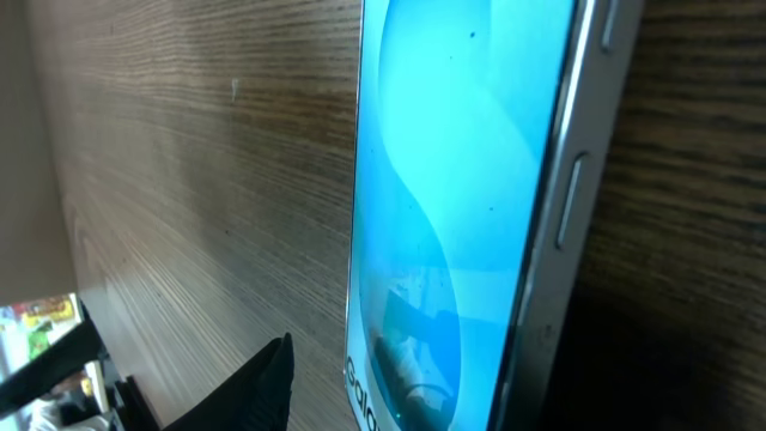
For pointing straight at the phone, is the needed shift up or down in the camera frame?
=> up
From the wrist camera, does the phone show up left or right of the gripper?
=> right
